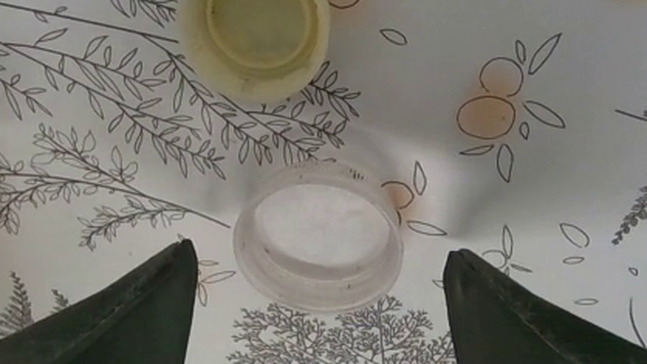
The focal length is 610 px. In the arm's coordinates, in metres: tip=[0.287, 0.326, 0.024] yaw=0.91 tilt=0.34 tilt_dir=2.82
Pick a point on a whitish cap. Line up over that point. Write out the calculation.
Whitish cap: pixel (318, 234)
Spot straight below the gripper: (324, 235)
Gap right in the picture ≈ -0.002 m
Gap up in the picture ≈ 0.000 m
Picture right, in the arm's axes = (cos(yaw), sin(yaw)) = (cos(0.91), sin(0.91)) = (0.614, 0.790)
Picture up, in the arm's axes = (-sin(yaw), cos(yaw)) = (-0.790, 0.614)
Move = gap right * picture right + gap up * picture up = -0.002 * (0.614, 0.790) + 0.000 * (-0.790, 0.614) = (-0.001, -0.002) m
Goal = tip + move = (0.287, 0.326) + (-0.001, -0.002) = (0.286, 0.324) m
Length of the move = sqrt((-0.001)^2 + (-0.002)^2) = 0.002 m
Lined up already (within 0.02 m)? 0.002 < 0.02, so yes
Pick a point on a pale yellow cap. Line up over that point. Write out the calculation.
Pale yellow cap: pixel (254, 25)
Spot straight below the gripper: (324, 235)
Gap right in the picture ≈ -0.015 m
Gap up in the picture ≈ 0.055 m
Picture right, in the arm's axes = (cos(yaw), sin(yaw)) = (cos(0.91), sin(0.91)) = (0.614, 0.790)
Picture up, in the arm's axes = (-sin(yaw), cos(yaw)) = (-0.790, 0.614)
Move = gap right * picture right + gap up * picture up = -0.015 * (0.614, 0.790) + 0.055 * (-0.790, 0.614) = (-0.053, 0.022) m
Goal = tip + move = (0.287, 0.326) + (-0.053, 0.022) = (0.234, 0.348) m
Length of the move = sqrt((-0.053)^2 + 0.022^2) = 0.057 m
Lined up already (within 0.02 m)? 0.057 >= 0.02, so no
